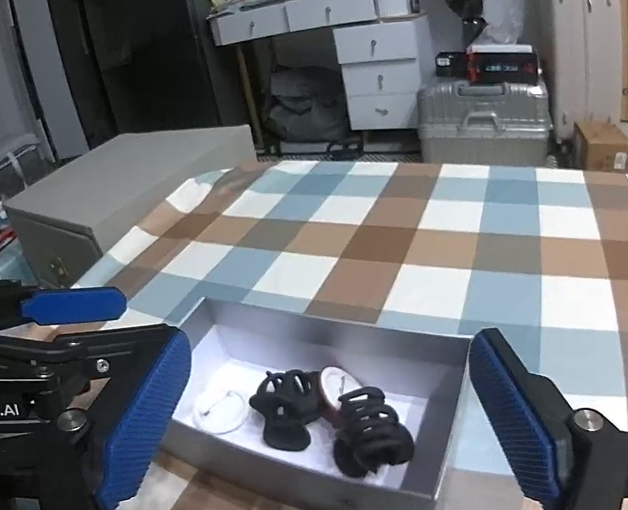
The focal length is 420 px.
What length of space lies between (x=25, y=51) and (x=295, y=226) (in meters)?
3.201

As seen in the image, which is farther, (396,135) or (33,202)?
(396,135)

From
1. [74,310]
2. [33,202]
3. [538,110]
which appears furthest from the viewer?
[538,110]

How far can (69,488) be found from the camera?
58 millimetres

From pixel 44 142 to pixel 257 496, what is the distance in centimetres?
338.0

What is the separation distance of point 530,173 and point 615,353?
0.302m

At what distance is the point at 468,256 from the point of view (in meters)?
0.369

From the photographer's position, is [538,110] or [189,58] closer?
[538,110]

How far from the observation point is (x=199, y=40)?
1.780m

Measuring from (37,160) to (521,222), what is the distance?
1.829m

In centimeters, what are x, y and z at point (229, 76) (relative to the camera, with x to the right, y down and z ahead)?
(-44.2, -90.5, 198.0)

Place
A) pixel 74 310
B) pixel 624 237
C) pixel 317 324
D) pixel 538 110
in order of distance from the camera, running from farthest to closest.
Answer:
pixel 538 110 > pixel 624 237 > pixel 317 324 > pixel 74 310

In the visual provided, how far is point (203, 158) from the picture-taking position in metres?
0.632

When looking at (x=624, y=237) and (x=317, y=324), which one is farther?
(x=624, y=237)

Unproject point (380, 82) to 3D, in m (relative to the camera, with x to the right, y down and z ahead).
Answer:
(0.271, -0.705, 1.612)

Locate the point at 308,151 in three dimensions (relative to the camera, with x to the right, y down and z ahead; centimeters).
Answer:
(-2.5, -48.4, 193.7)

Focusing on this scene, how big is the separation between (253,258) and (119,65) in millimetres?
2264

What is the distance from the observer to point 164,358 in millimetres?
99

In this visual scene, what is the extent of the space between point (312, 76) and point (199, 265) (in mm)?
1748

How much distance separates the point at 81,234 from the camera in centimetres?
50.5

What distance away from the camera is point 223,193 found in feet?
1.933

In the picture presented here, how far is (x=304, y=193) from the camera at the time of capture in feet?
1.788

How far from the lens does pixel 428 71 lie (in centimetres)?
160.7
